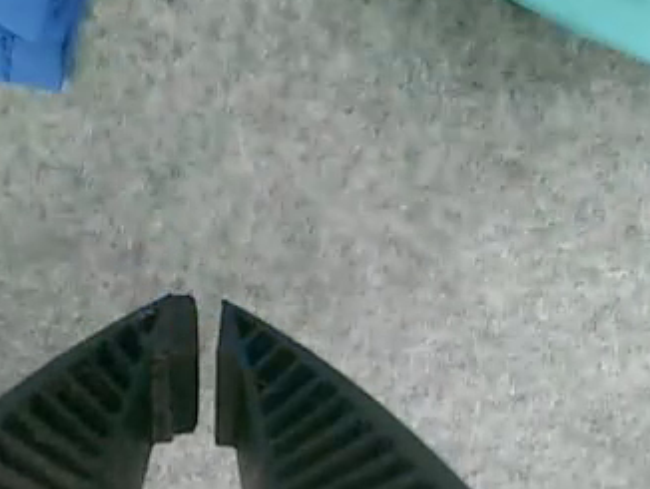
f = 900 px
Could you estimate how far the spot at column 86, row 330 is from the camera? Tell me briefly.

Close to 0.239 m.

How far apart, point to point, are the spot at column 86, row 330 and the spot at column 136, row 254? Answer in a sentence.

My estimate is 0.025 m.

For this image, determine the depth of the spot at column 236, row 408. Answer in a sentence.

I'd estimate 0.121 m.

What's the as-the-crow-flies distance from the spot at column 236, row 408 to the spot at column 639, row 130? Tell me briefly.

0.174 m or so.

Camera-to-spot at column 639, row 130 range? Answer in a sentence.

The depth is 0.254 m.

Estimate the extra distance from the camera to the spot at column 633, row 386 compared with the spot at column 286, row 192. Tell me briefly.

Roughly 0.045 m farther from the camera.

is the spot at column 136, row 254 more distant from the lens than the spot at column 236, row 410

Yes

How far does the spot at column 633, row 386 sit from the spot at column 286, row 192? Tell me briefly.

Around 0.126 m.

